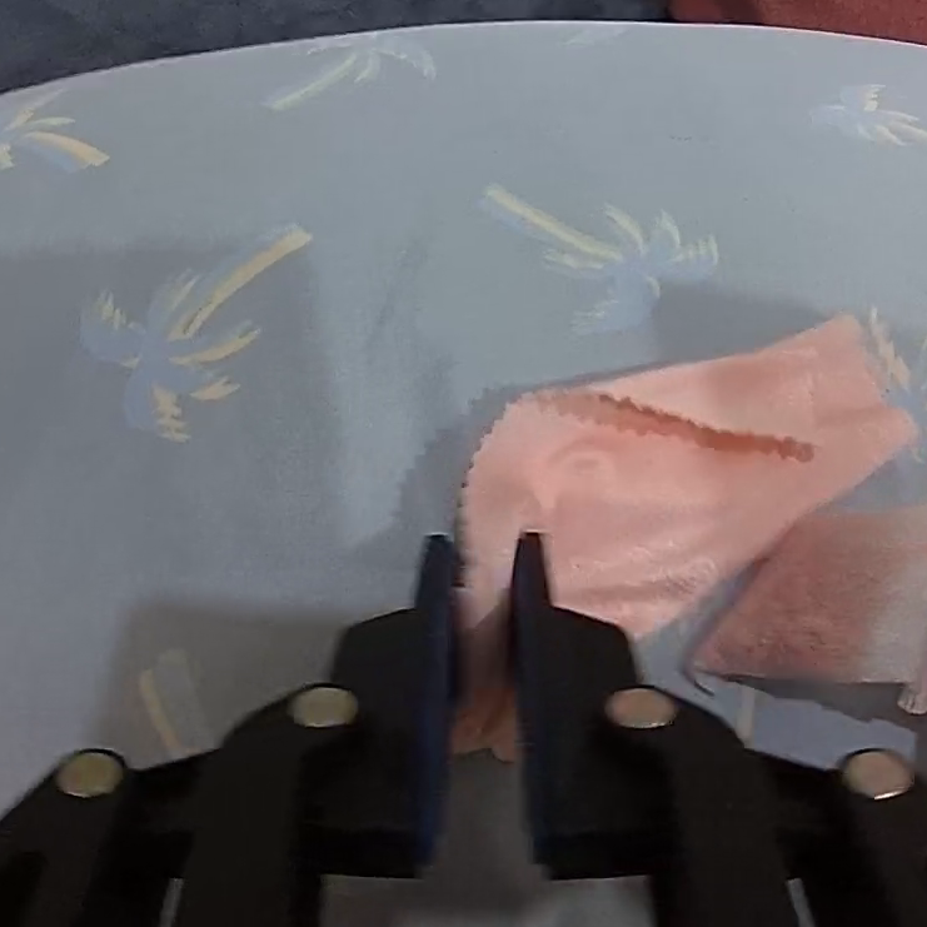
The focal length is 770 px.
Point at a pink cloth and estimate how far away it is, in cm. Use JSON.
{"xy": [664, 482], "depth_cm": 13.1}
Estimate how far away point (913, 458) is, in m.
0.146
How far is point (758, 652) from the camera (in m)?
0.115
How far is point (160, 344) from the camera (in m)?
0.141
